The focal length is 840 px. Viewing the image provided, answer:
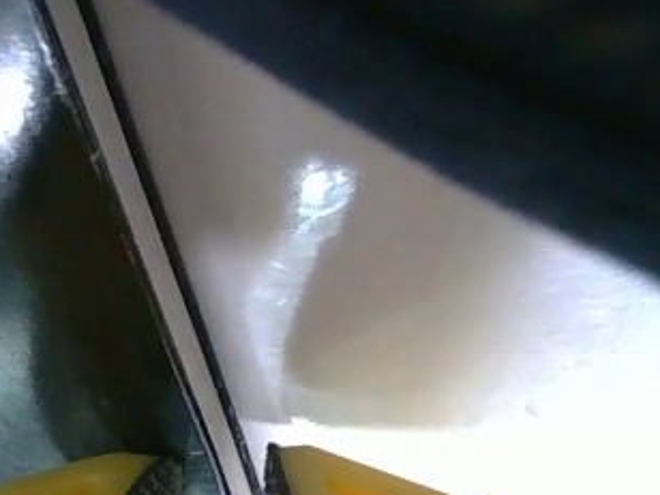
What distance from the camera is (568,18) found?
0.065 meters

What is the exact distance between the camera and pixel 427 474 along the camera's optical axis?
105 mm

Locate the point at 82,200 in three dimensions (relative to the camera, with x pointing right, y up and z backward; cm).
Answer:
(-2.1, 0.4, -7.0)

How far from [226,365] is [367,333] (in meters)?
0.015

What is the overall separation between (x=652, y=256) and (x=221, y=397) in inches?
1.77

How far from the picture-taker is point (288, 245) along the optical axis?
0.081 m

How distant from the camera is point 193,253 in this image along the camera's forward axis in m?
0.081

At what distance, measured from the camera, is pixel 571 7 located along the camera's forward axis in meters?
0.065

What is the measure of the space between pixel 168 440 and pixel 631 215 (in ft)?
0.155

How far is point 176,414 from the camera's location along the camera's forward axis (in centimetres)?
8.2

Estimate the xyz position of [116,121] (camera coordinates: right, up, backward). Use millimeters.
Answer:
(-19, 11, -72)

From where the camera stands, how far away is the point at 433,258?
8.3 centimetres

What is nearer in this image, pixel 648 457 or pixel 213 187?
pixel 213 187

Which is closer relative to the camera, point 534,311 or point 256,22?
point 256,22

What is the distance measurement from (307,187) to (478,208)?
15 mm

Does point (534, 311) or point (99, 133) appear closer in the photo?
point (99, 133)

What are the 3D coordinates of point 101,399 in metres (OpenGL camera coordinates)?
(-0.022, -0.015, -0.081)

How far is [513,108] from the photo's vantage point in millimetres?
68

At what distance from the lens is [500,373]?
95 mm
